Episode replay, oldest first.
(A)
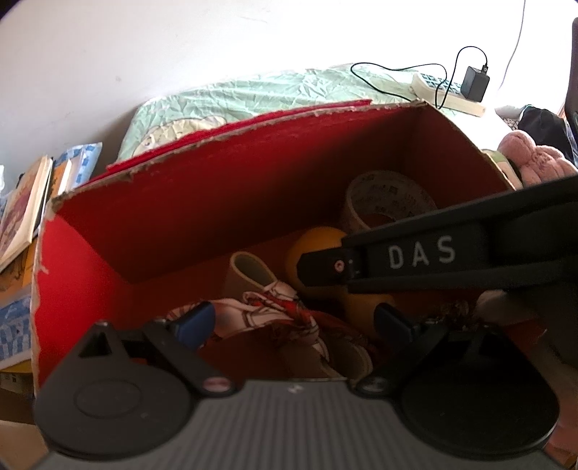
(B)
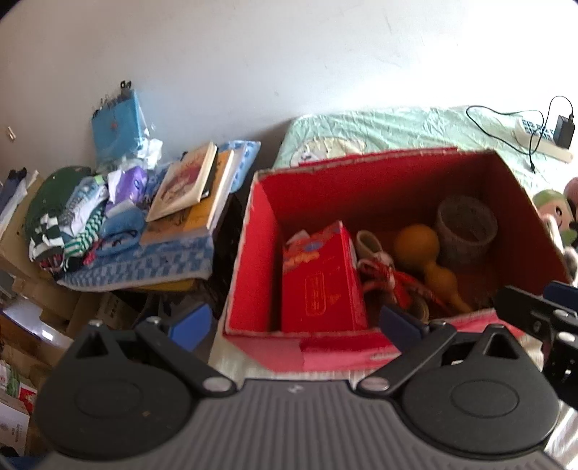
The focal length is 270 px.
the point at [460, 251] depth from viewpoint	10.4 in
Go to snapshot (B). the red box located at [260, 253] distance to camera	10.9 in
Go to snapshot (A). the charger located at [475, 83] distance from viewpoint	14.0 in
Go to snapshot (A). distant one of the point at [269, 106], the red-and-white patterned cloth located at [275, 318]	the point at [269, 106]
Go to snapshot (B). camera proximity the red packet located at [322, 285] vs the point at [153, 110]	the red packet located at [322, 285]
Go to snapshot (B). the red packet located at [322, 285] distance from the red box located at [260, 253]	2.8 in
